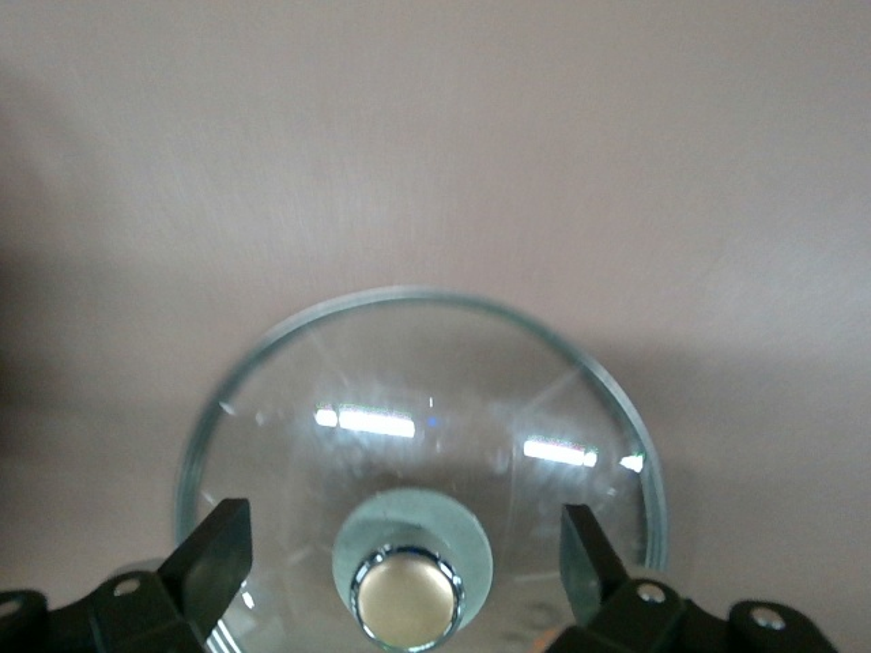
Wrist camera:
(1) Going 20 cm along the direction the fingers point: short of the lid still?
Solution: no
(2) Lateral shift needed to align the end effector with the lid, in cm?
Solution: left by 0.6 cm
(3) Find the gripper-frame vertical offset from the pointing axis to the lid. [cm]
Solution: up by 0.3 cm
